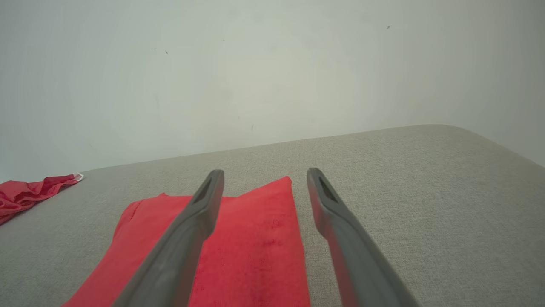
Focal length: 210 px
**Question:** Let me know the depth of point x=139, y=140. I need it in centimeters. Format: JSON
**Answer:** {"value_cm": 68.6}

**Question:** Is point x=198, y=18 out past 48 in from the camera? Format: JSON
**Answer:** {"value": false}

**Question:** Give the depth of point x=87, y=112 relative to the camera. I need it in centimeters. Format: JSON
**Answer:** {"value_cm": 65.9}

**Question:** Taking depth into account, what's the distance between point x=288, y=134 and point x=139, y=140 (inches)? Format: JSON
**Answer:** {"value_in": 19.6}

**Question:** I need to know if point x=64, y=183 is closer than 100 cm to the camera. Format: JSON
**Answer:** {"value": true}

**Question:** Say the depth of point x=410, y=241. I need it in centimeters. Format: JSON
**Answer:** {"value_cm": 20.1}

